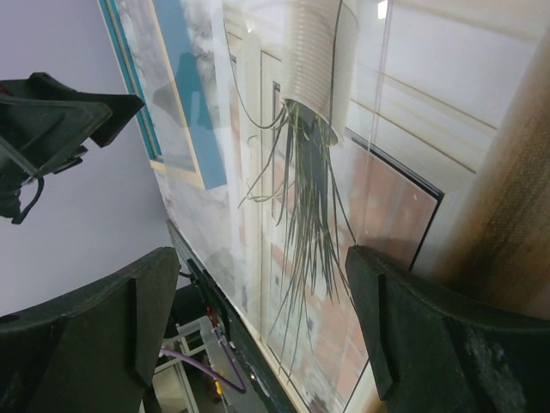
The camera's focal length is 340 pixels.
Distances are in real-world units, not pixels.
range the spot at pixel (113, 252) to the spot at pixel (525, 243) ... 85 centimetres
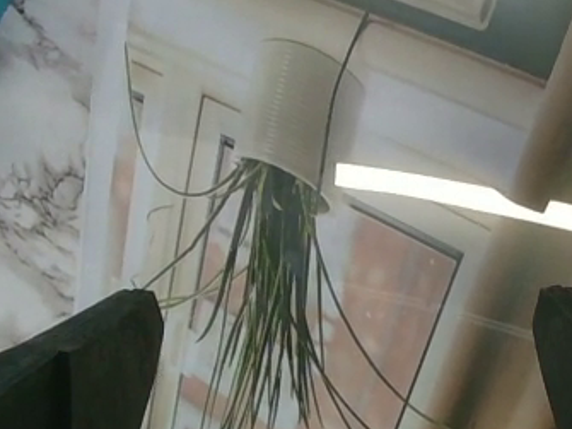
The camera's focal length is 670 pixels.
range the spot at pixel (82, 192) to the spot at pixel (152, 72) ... 8 centimetres
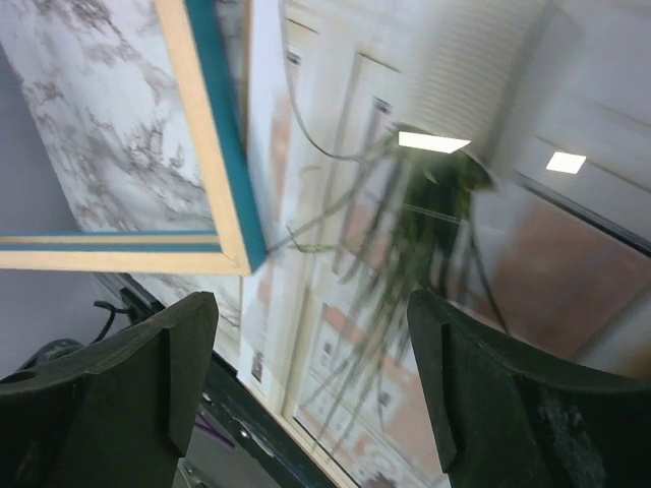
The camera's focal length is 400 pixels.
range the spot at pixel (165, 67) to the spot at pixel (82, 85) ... 17 centimetres
